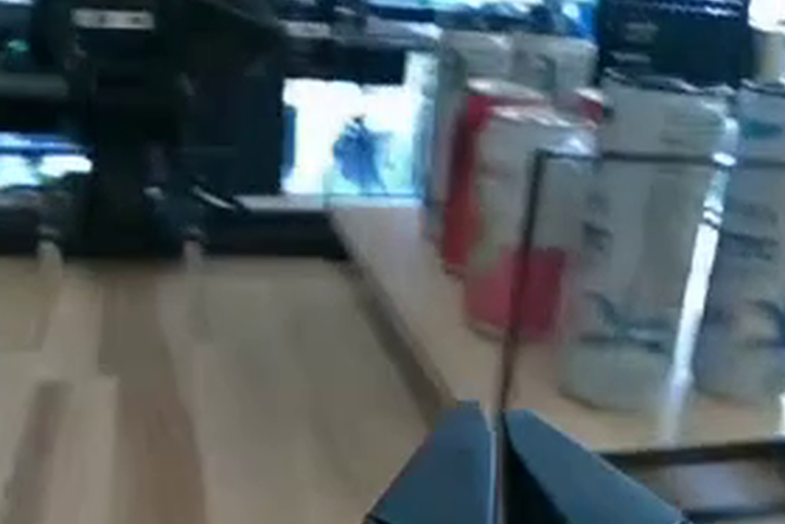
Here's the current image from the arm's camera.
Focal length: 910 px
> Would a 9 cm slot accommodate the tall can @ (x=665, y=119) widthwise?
yes
